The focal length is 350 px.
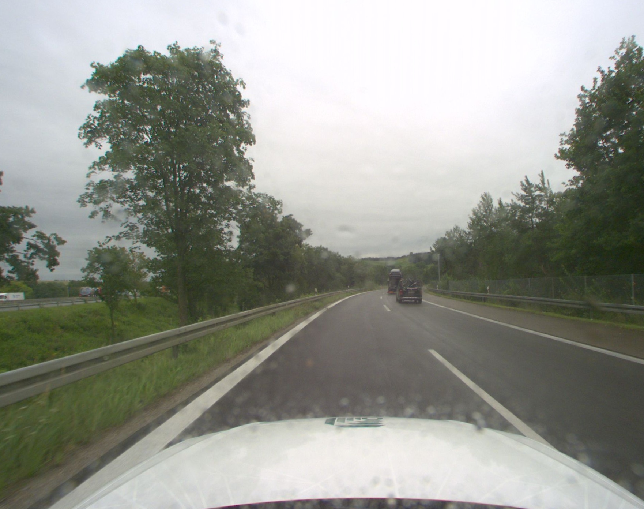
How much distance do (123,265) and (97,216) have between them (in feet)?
73.5

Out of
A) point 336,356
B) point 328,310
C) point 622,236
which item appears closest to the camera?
point 336,356

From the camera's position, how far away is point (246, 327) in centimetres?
1075

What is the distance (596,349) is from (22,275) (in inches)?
1105

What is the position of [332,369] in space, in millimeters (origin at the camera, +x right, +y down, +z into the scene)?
(218, 2051, 6275)

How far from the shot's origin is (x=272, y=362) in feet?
23.0

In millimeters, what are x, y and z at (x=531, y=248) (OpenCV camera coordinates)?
(16709, -433, 27103)

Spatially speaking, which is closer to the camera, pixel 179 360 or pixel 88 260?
pixel 179 360

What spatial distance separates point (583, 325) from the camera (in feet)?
40.8

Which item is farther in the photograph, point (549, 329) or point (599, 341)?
point (549, 329)

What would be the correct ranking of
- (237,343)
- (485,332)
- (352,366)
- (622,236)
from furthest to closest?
(622,236)
(485,332)
(237,343)
(352,366)

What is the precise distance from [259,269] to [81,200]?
14872 millimetres

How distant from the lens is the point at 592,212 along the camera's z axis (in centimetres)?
1680

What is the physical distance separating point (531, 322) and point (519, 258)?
16826 mm

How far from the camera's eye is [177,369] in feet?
19.6

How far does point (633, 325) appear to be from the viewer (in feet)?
37.7

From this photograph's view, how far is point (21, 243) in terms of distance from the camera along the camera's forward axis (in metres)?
21.4

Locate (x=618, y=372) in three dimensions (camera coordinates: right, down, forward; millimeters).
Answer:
(5155, 2011, 5617)

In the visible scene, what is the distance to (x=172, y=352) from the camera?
277 inches

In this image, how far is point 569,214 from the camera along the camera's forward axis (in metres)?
19.6

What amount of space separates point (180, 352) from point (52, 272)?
842 inches

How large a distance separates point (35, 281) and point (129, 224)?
30.9 feet

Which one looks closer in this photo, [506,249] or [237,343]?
[237,343]
